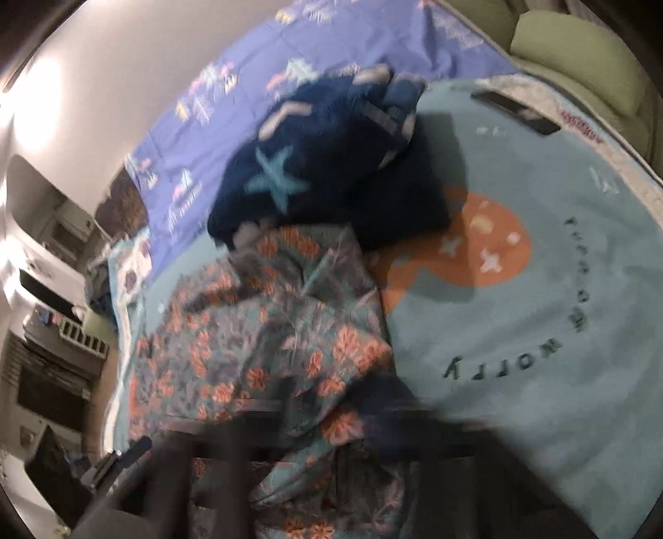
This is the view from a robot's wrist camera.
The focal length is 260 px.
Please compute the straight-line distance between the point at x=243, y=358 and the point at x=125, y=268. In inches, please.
46.2 inches
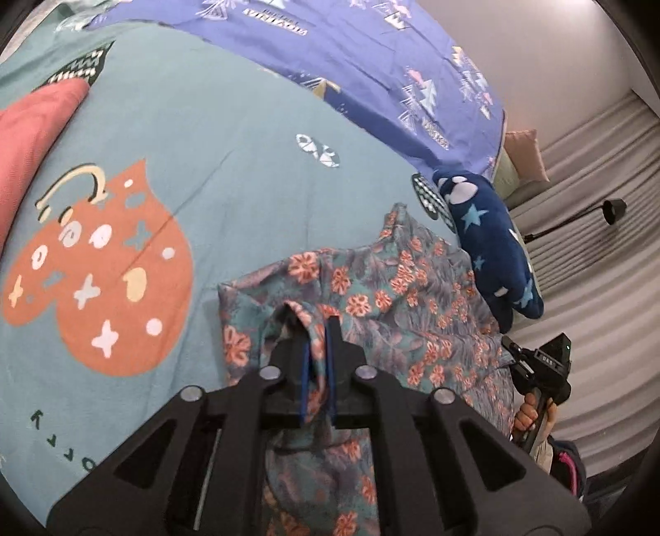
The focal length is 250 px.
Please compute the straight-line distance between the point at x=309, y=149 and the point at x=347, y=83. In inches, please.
15.5 inches
